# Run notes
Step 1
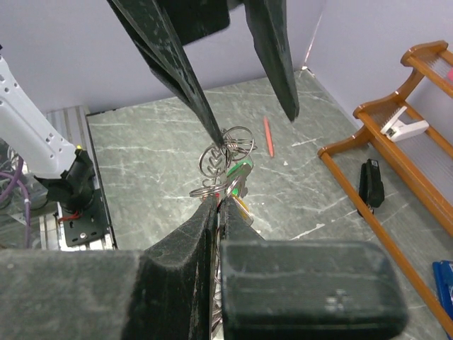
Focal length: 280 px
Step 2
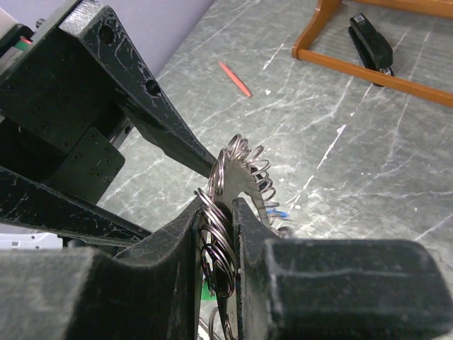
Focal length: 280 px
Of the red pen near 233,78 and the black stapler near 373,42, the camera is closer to the black stapler.
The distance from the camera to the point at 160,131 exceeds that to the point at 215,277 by 0.031 meters.
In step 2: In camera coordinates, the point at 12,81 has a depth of 0.103 meters.
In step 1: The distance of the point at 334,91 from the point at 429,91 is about 0.319 meters.
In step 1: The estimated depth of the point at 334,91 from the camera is 0.898 meters.
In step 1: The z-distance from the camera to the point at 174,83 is 0.146 meters.
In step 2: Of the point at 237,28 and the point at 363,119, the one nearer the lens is the point at 363,119.
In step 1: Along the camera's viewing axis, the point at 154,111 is 0.775 meters out.
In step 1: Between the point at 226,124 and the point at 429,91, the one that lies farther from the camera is the point at 226,124.
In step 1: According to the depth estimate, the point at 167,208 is 0.614 meters from the camera.
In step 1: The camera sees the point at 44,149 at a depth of 0.413 meters.
